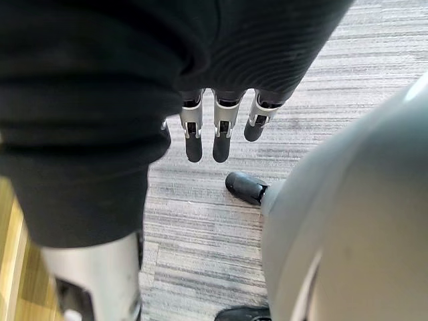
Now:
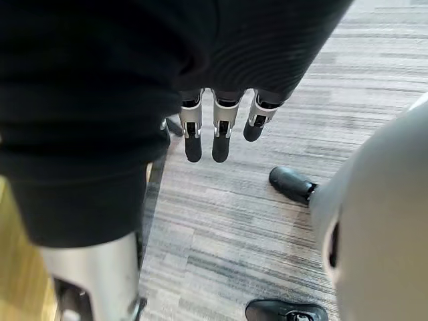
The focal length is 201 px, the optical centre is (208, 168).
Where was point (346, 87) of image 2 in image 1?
hidden
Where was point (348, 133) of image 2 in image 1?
[294, 134]
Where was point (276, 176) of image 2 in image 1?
[232, 182]
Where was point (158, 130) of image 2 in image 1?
on the gripper
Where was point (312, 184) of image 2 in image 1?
[263, 186]
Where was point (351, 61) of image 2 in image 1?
hidden
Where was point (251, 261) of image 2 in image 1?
[216, 269]
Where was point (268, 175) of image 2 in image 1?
[224, 181]
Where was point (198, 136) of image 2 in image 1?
on the gripper
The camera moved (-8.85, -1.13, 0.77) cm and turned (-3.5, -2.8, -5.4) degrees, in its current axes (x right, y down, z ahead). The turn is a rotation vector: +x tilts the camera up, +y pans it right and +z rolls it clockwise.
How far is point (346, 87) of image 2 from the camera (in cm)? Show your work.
Match in image 1: hidden, so can't triangulate
Depth ≈ 50.3 cm
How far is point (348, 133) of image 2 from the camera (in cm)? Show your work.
Match in image 1: (294, 134)
Lens distortion: small
With the camera's turn undone = (294, 134) rotated by (3.5, 2.8, 5.4) degrees = (310, 129)
Disparity in x = 310 − 348 = -38 px
Pixels from centre = 310 − 208 = 102 px
Depth = (focal length × move right − pixels from centre × move ahead) ÷ disparity = (201 × (-8.85) − 102 × 0.77) ÷ (-38) = (-1778.85 − 78.54) ÷ (-38) = -1857.39 ÷ (-38) = 48.9 cm
